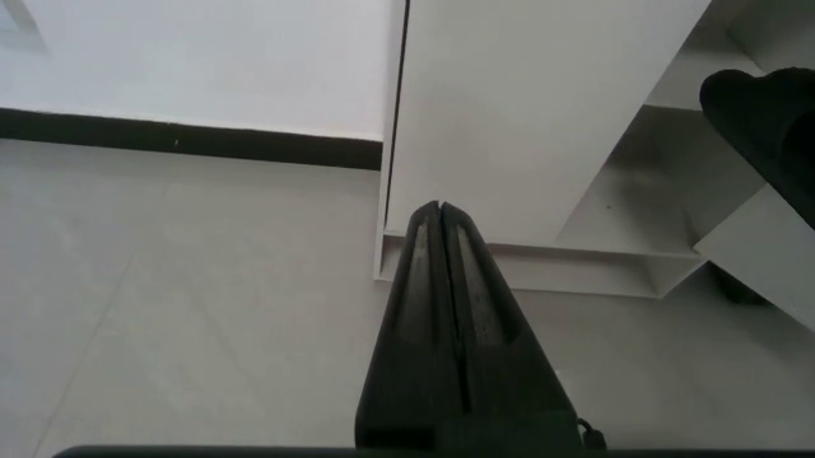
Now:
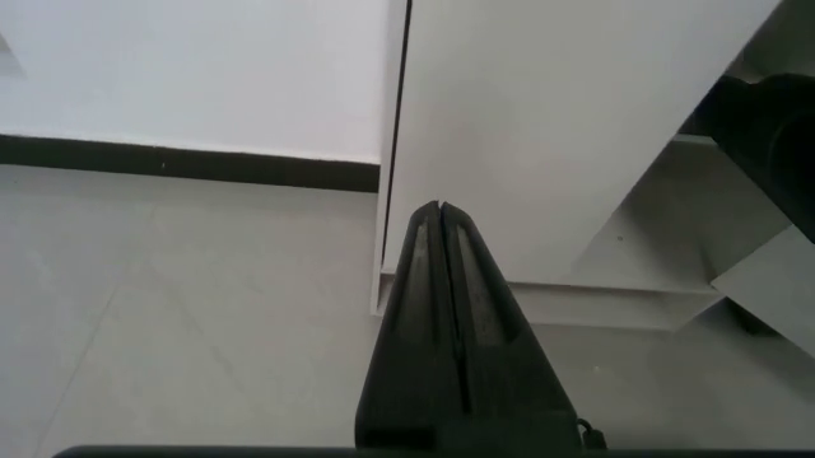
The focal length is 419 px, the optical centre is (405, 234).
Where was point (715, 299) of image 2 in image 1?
[698, 263]
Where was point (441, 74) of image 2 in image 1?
[439, 32]
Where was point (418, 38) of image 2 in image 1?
out of view
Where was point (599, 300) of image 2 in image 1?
[589, 268]
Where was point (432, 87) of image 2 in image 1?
[431, 44]
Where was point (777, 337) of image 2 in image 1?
[764, 305]
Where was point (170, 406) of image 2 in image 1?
[186, 360]
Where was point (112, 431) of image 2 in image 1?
[133, 381]
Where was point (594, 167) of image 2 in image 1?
[578, 124]
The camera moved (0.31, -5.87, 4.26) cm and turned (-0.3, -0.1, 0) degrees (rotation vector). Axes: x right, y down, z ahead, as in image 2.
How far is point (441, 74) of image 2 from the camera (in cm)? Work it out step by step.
In image 1: (439, 32)
Lens distortion: small
Without the rotation = (439, 32) rotated by (0.3, 0.1, 0) degrees = (440, 29)
Shift in y = 29 - 74 = -45 px
Pixels from centre = 29 - 234 = -205 px
Depth = (focal length * move down - pixels from centre * move ahead) / shift = (419 * (-5.87) - (-205) * 4.26) / (-45) = (-2459.53 - (-873.3)) / (-45) = -1586.23 / (-45) = 35.2 cm
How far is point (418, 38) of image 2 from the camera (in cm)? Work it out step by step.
In image 1: out of view, so can't triangulate
Estimated depth: about 32.1 cm
